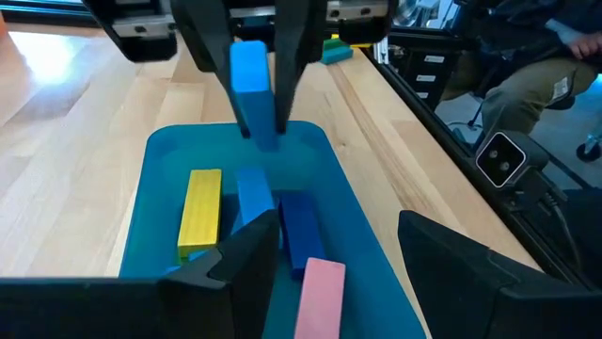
1. Suppose a robot labels objects in order along a horizontal pass, and the yellow bar at (200, 209) gets a later label than the pink bar at (318, 294). Did it start at the left or right?
right
2. Panning a tight window horizontally from the dark blue bar at (300, 231) toward the yellow bar at (200, 209): is that a pan to the right or left?
left
3. If the screen darkens row by row starting at the bottom, which of the yellow bar at (200, 209) or the pink bar at (318, 294) goes dark first?
the pink bar
